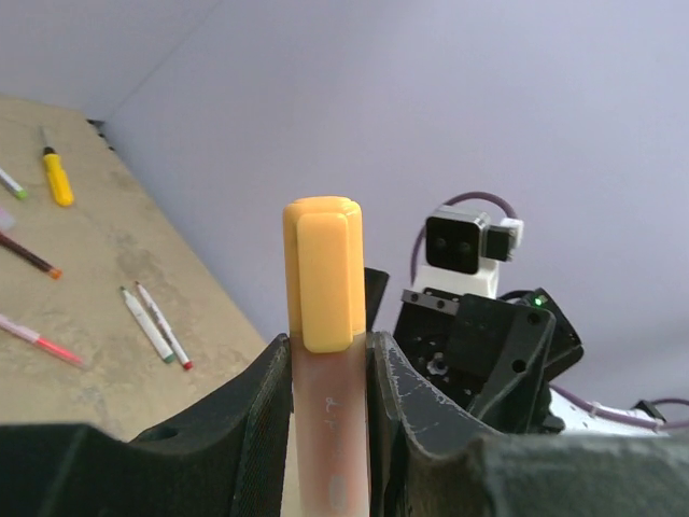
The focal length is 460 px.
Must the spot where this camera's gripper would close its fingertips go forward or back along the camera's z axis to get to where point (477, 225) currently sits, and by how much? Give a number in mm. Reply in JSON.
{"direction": "forward", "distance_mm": 161}

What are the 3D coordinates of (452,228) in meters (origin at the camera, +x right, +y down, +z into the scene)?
(0.075, -0.020, 0.318)

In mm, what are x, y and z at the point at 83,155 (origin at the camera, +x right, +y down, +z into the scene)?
(-392, -155, 706)

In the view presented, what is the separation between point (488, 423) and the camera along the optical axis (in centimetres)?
25.0

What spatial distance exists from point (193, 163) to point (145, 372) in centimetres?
42.7

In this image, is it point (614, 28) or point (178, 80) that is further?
point (178, 80)

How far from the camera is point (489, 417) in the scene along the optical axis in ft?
0.811

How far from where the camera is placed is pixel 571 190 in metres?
0.701

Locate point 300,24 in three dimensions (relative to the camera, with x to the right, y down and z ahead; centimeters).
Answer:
(-7.1, -38.2, 75.8)

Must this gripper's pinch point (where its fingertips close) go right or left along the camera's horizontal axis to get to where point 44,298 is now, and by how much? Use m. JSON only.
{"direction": "left", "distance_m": 0.303}

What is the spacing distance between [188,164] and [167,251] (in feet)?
0.627

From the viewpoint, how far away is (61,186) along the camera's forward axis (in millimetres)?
594

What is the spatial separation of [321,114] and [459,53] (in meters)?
0.238

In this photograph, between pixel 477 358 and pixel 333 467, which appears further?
pixel 477 358

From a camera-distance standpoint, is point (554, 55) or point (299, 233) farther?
point (554, 55)

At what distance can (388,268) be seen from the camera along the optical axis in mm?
779

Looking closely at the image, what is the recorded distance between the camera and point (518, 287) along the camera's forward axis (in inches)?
28.91

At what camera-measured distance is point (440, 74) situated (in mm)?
721

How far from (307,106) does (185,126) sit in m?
0.224

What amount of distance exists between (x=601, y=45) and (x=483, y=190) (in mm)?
266

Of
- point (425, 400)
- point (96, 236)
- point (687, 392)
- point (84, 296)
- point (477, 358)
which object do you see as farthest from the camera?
point (687, 392)

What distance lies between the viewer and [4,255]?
474mm

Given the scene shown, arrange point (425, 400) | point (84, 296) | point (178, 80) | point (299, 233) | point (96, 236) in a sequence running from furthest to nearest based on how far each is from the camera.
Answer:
1. point (178, 80)
2. point (96, 236)
3. point (84, 296)
4. point (299, 233)
5. point (425, 400)

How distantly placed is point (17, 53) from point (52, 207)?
0.696 feet

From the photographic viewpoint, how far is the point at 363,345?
0.137 metres

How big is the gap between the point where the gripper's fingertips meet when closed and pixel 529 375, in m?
0.166

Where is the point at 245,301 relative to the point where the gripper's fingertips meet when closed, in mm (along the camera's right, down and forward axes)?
(-175, 51, 693)
